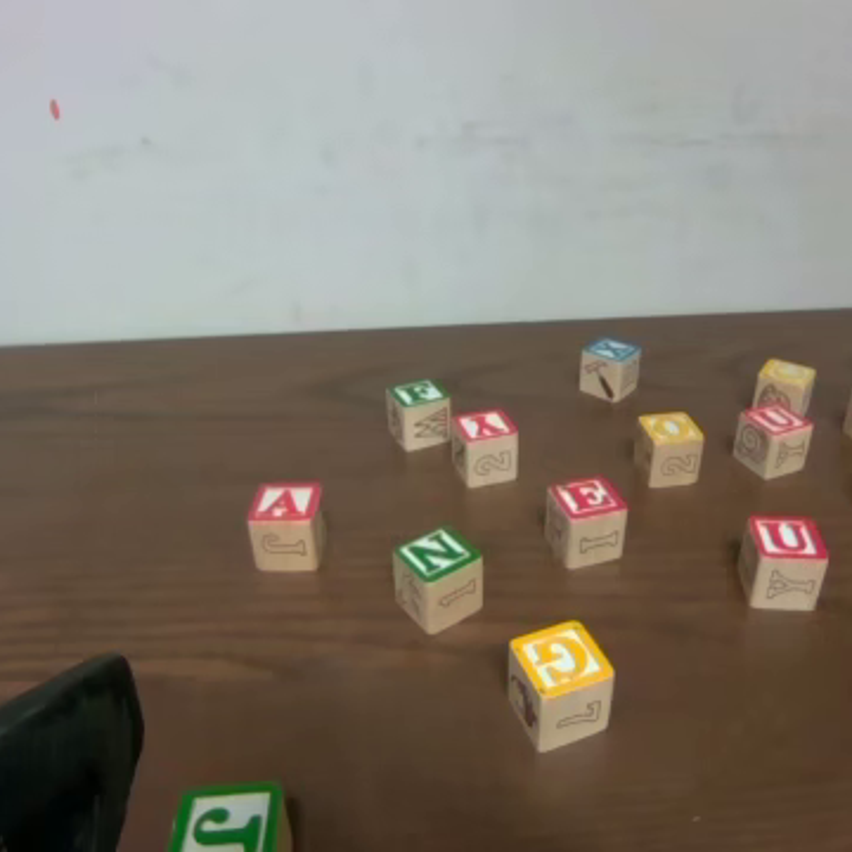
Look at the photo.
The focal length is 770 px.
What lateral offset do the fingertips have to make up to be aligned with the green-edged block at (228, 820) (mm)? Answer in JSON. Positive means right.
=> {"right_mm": -82}
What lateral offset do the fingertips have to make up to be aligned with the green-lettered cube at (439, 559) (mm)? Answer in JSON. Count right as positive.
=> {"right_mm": -28}
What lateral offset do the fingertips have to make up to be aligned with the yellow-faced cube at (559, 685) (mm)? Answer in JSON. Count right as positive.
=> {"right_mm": 20}
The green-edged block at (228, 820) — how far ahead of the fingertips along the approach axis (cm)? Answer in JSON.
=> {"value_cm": 8.1}
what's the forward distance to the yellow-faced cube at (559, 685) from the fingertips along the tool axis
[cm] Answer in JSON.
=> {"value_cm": 13.4}
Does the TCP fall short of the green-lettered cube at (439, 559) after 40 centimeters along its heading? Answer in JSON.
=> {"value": false}
